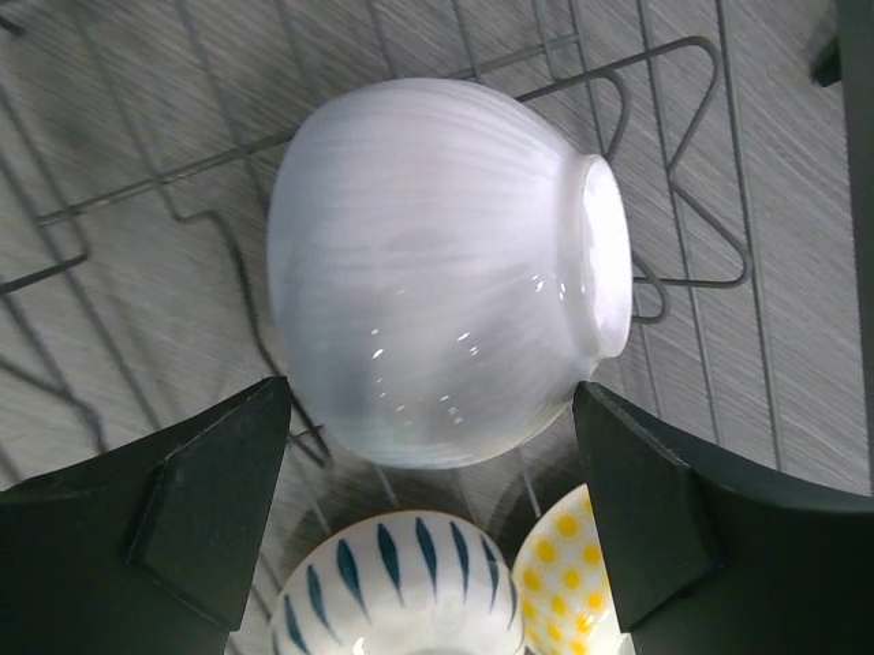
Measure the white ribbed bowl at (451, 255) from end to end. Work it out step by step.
True size ~ 9.6 cm
Opposite edges: (432, 79), (467, 463)
Apparent size = sqrt((467 - 432)**2 + (463 - 79)**2) = 386 px
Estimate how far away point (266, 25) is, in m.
0.193
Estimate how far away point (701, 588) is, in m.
0.078
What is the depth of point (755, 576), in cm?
6.4
